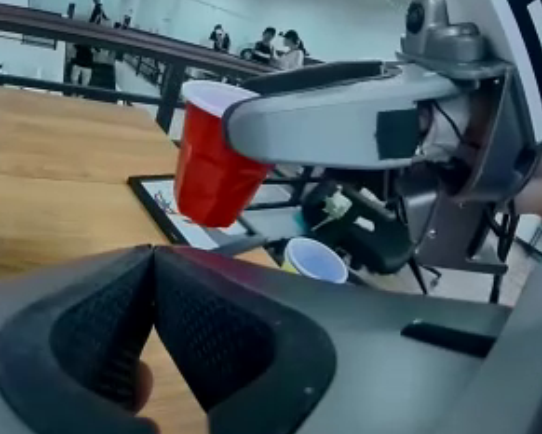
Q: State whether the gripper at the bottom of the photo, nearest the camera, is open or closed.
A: Closed, with its tips touching
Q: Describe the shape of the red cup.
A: It is a tapered cylinder, wider at the rim than at the base.
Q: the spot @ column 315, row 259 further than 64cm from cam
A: nope
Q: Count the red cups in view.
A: One red cup
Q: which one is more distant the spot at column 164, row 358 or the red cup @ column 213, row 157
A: The spot at column 164, row 358 is farther.
